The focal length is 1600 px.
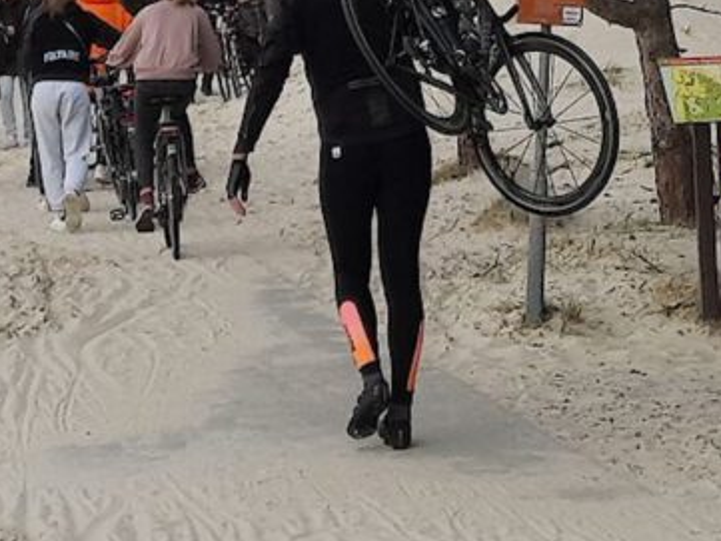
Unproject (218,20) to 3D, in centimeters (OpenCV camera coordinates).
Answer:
(-197, -347, 2238)

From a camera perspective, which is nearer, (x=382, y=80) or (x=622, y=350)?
(x=382, y=80)

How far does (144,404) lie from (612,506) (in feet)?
8.14

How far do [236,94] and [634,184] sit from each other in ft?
35.0

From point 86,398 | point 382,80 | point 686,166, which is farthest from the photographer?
point 686,166

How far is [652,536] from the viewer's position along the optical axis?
5435mm

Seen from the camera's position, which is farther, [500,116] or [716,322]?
[716,322]

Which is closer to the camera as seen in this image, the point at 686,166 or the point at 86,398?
the point at 86,398

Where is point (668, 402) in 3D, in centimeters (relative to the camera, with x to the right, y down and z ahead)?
(141, 61, 732)

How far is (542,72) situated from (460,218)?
5.62 meters

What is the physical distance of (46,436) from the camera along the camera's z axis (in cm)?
686

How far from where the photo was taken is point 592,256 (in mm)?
10212

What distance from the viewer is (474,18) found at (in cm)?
654

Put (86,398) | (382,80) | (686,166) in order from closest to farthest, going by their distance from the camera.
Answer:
(382,80), (86,398), (686,166)

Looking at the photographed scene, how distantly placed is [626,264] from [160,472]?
4481 millimetres

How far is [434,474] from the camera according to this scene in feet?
20.4

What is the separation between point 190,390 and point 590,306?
2711mm

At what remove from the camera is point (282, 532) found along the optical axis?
18.1 ft

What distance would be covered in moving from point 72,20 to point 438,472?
6743mm

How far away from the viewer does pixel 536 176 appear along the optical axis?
24.6ft

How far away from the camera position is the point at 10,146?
17082mm

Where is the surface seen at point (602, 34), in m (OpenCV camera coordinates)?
(2.80, -2.73, 18.40)

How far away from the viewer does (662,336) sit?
8.67 m
